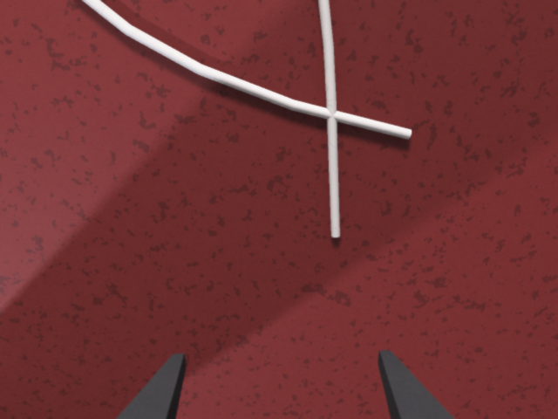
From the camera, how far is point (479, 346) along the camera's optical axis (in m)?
0.259

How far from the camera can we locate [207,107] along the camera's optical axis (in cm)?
20.4

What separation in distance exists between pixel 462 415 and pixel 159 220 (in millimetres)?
205

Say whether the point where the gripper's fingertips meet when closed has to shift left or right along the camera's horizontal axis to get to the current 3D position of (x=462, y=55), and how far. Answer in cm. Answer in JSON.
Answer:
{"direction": "right", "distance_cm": 7.4}

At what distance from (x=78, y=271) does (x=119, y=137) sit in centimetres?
7.4

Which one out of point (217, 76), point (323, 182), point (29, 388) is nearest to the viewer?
point (217, 76)

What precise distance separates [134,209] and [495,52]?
0.555 feet

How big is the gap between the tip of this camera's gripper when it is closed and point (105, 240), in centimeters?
15.2

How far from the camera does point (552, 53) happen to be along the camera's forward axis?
0.196 m

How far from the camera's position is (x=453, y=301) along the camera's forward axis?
246mm

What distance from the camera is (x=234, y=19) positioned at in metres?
0.189

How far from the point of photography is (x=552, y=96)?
0.204 meters

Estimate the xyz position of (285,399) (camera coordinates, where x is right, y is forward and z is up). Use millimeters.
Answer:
(4, 273, -107)

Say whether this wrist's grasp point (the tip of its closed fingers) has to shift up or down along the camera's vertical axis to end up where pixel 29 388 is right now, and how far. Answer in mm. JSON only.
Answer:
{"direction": "down", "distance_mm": 67}

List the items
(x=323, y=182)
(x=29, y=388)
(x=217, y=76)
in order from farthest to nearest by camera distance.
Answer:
(x=29, y=388)
(x=323, y=182)
(x=217, y=76)

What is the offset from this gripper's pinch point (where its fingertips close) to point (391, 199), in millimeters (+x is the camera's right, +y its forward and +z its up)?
(51, 119, 36)

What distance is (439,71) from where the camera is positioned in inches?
7.82

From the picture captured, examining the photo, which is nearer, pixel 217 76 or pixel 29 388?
pixel 217 76

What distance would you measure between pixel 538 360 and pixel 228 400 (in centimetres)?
17.2

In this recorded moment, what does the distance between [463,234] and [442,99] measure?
0.219 ft

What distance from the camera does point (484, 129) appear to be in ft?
0.686

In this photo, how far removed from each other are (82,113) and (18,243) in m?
0.074

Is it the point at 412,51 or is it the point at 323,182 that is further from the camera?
the point at 323,182

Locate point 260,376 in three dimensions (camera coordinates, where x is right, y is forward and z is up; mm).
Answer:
(-10, 266, -92)

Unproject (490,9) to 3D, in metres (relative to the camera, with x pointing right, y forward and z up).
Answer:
(0.083, 0.189, 0.078)

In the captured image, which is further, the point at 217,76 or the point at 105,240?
the point at 105,240

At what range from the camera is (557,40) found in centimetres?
19.4
